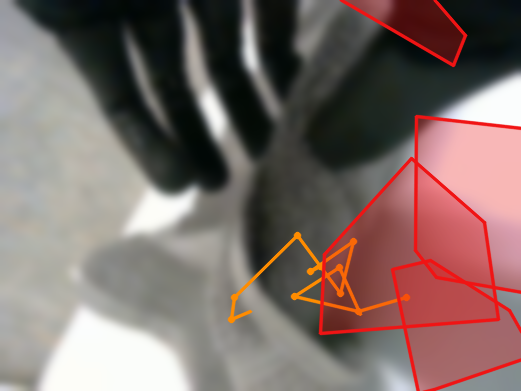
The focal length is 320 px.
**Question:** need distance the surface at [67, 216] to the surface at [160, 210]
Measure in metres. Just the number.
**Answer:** 0.190

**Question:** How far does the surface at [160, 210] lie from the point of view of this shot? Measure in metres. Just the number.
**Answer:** 0.574

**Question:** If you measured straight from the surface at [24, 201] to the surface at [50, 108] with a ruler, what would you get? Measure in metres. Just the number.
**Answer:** 0.173

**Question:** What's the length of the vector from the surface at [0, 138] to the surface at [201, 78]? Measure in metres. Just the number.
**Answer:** 0.396

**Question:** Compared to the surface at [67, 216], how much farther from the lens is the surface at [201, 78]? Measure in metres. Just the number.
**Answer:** 0.120

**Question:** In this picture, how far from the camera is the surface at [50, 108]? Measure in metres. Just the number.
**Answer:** 0.574

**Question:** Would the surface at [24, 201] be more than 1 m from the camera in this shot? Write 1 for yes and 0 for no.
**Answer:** 0

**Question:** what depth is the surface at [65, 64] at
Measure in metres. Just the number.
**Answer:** 0.579

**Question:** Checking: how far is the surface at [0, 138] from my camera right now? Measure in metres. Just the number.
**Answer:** 0.539

